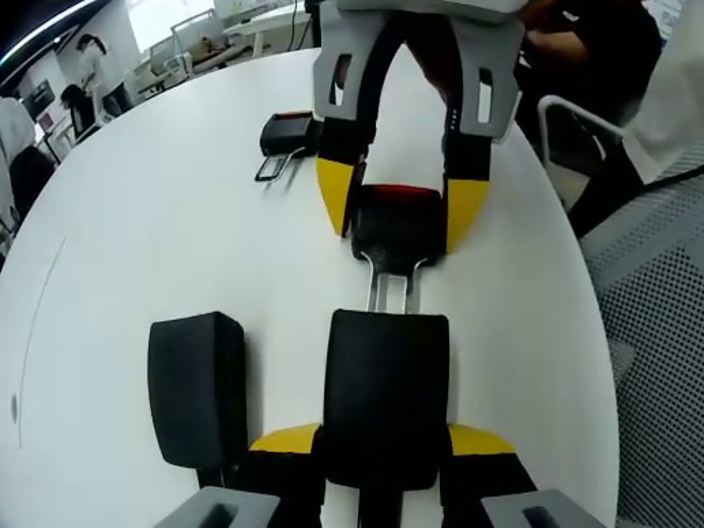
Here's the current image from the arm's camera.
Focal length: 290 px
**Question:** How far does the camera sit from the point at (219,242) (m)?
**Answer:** Depth: 0.184 meters.

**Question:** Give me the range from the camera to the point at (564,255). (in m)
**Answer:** Maybe 0.155 meters.

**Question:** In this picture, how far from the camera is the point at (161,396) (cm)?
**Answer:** I'd say 10.4 centimeters.

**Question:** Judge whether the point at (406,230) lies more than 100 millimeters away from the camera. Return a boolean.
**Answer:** true

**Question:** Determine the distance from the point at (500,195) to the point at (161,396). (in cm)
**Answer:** They're about 24.2 centimeters apart.

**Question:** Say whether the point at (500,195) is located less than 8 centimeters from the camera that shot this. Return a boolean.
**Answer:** false

